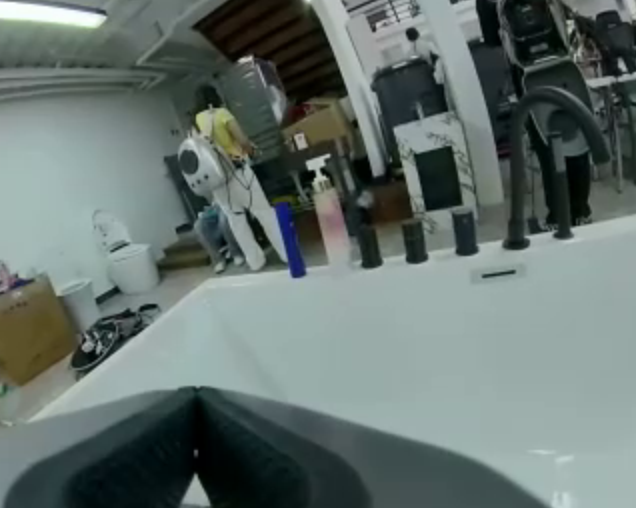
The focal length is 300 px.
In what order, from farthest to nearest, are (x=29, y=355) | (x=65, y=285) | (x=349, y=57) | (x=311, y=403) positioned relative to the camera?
1. (x=349, y=57)
2. (x=65, y=285)
3. (x=29, y=355)
4. (x=311, y=403)

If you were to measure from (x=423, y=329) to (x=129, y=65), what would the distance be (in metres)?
4.380

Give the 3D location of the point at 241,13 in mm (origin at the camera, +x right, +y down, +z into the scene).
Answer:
(-676, -2824, 2880)

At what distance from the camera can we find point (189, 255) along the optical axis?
10.435 feet

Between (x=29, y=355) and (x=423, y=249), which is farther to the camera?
(x=29, y=355)

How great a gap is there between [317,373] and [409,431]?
268 millimetres

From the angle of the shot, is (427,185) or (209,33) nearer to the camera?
(427,185)

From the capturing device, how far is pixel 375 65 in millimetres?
3682

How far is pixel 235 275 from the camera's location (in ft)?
8.634

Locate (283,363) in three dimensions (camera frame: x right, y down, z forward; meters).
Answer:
(-0.080, 0.285, 0.774)

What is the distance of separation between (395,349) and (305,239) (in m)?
2.304

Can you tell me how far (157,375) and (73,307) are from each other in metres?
2.105

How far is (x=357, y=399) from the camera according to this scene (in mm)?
737

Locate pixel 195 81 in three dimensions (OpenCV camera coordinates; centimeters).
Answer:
(-177.9, -280.6, 409.2)

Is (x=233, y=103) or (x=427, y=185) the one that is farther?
(x=233, y=103)

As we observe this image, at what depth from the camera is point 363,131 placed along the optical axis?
2897 millimetres

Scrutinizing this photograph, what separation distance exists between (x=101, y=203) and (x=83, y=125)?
3.291ft

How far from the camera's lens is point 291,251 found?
2.302ft

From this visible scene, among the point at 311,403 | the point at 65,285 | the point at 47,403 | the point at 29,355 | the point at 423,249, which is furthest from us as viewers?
the point at 65,285

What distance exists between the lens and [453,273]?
2.053ft

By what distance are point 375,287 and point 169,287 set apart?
2.596 metres

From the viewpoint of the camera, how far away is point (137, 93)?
3.382 meters

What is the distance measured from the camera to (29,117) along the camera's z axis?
1.938 m
